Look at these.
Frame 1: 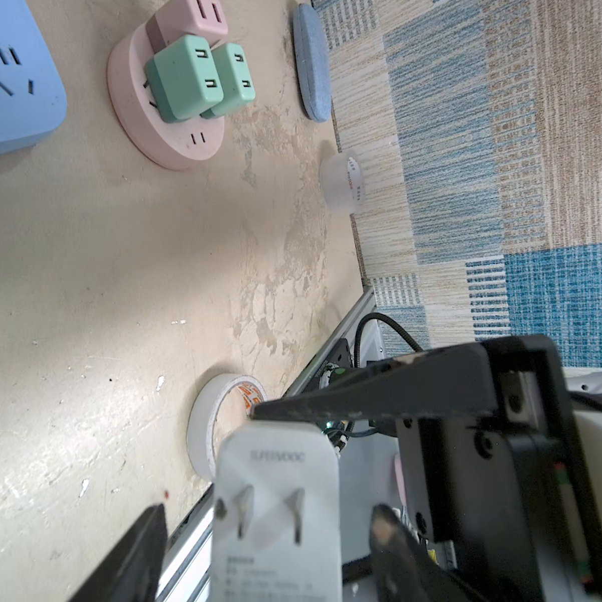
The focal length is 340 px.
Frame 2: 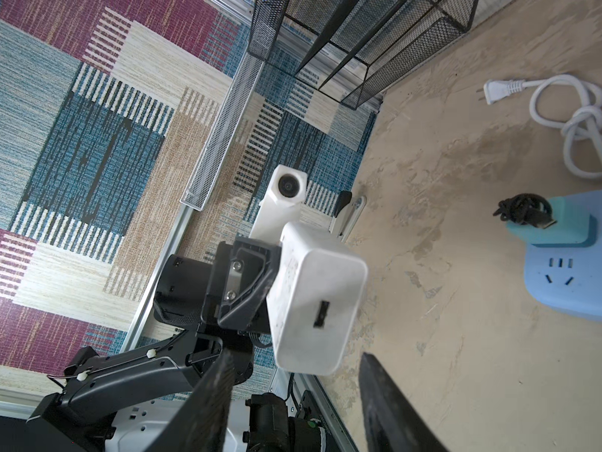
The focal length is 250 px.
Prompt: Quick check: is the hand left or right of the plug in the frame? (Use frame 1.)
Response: right

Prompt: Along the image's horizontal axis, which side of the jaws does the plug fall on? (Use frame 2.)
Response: right

